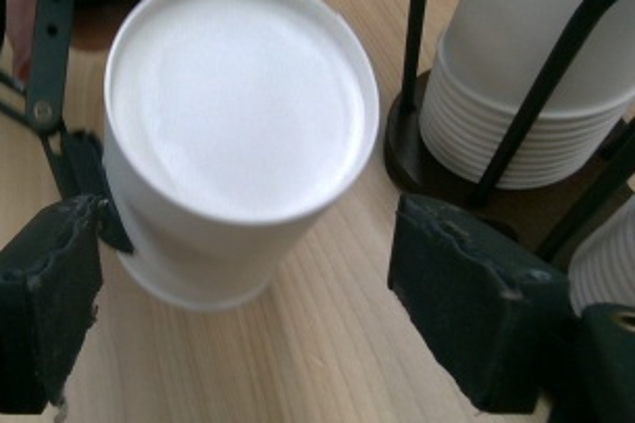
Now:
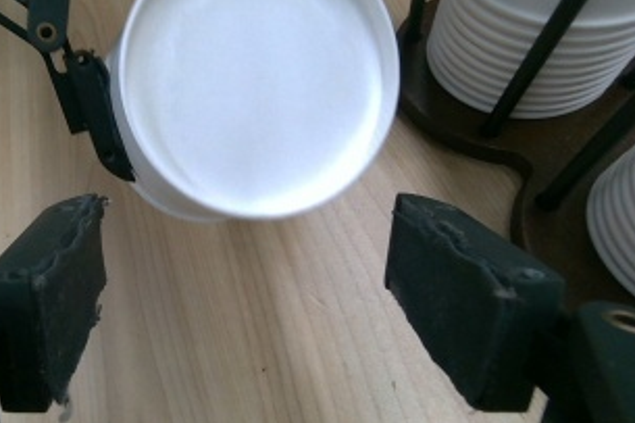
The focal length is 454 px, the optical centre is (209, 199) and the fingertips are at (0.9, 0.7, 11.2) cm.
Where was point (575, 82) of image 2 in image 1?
[552, 160]
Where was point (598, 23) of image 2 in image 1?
[565, 115]
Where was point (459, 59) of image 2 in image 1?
[446, 136]
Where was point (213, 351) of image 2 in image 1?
[223, 406]
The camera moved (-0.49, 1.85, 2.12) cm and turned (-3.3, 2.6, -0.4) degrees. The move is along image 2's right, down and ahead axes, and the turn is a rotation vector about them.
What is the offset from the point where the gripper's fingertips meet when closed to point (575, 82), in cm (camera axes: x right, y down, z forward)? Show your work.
In image 1: (552, 160)
Lens distortion: small
Corrected for the turn = (552, 160) rotated by (3.3, -2.6, 0.4) degrees = (523, 137)
Shift in y = 137 - 82 = 55 px
Pixels from centre = 137 - 199 = -62 px
Depth = (focal length * move down - pixels from centre * move ahead) / shift = (454 * 1.85 - (-62) * 2.12) / 55 = (839.9 - (-131.44)) / 55 = 971.34 / 55 = 17.7 cm
Right of the camera = (x - centre x) * depth / focal length = (575 - 209) * 17.7 / 454 = 14.3 cm
Down from the camera = (y - centre y) * depth / focal length = (82 - 199) * 17.7 / 454 = -4.6 cm
Offset = (right, down, depth) - fingertips = (14.3, -4.6, 17.7) - (0.9, 0.7, 11.2) = (13.4, -5.3, 6.5) cm
Between the fingers? no
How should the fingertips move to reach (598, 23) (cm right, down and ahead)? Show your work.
In image 1: (565, 115)
Lens distortion: small
Corrected for the turn = (565, 115) rotated by (3.3, -2.6, 0.4) degrees = (537, 93)
Shift in y = 93 - 23 = 70 px
Pixels from centre = 93 - 199 = -106 px
Depth = (focal length * move down - pixels from centre * move ahead) / shift = (454 * 1.85 - (-106) * 2.12) / 70 = (839.9 - (-224.72)) / 70 = 1064.62 / 70 = 15.2 cm
Right of the camera: about 13.2 cm
Down from the camera: about -5.9 cm
Offset = (right, down, depth) - fingertips = (13.2, -5.9, 15.2) - (0.9, 0.7, 11.2) = (12.3, -6.6, 4.0) cm
Between the fingers? no
